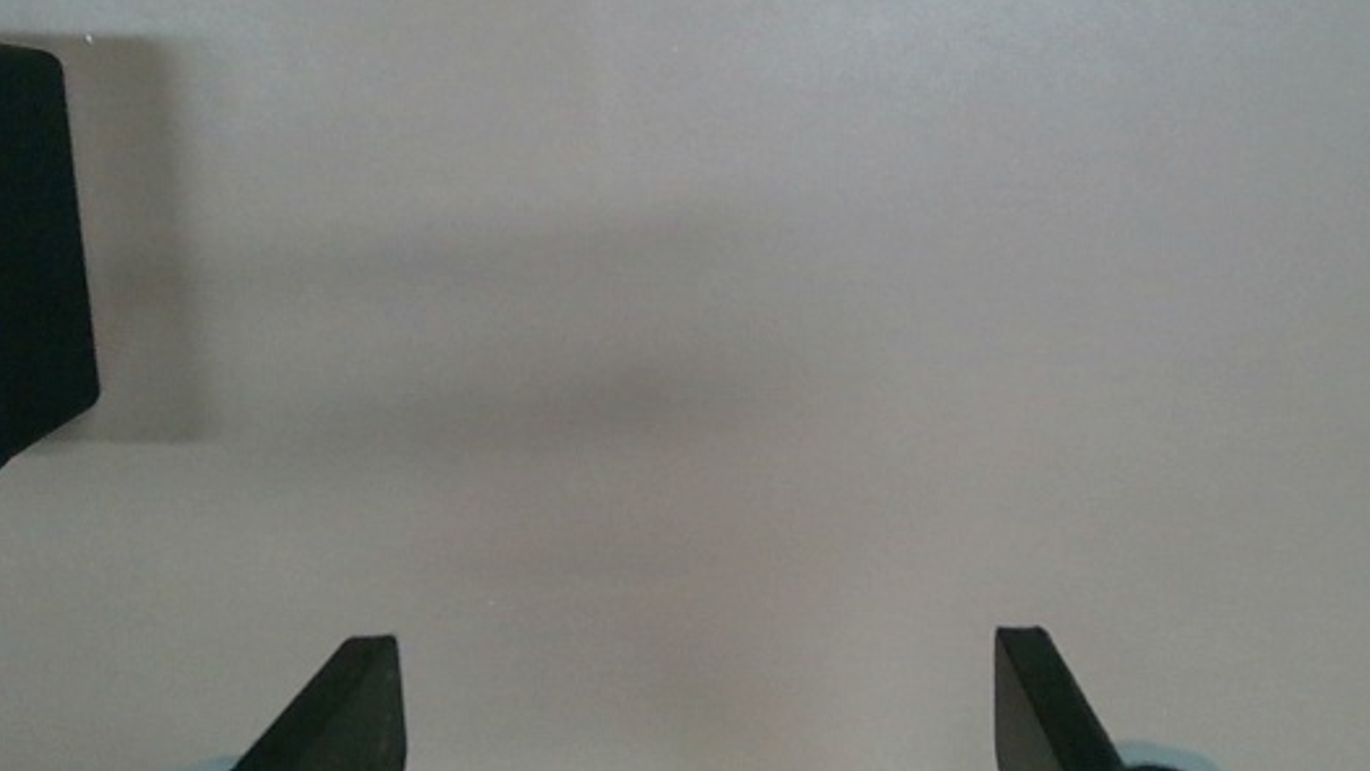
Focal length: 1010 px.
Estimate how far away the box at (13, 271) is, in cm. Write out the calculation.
True size ~ 22.8 cm
Opposite edges: (13, 45), (13, 457)
Size in pixels = 457 - 45 = 412 px
Distance = focal length * true size / size in pixels = 1010 * 22.8 / 412 = 55.9 cm
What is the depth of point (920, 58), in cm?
59.1
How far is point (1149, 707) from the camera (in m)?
0.667
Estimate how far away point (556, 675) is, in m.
0.675
